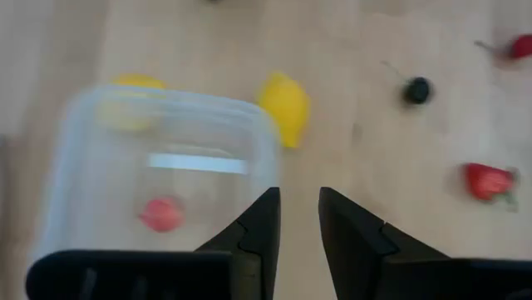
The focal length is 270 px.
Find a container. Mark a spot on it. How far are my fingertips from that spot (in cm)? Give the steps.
Where the fingertips would meet: pixel (293, 199), depth: about 11.0 cm
Container: pixel (155, 142), depth: about 22.7 cm
Ahead = object depth - fingertip depth = 22.7 - 11.0 = 11.7 cm
Right of the fingertips: about -10.5 cm
Down from the fingertips: about -2.7 cm
Distance = sqrt(ahead^2 + right^2 + down^2) = sqrt(11.7^2 + (-10.5)^2 + (-2.7)^2) = 16.0 cm
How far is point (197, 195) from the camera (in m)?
0.226
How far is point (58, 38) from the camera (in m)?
0.227
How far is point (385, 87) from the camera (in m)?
0.260
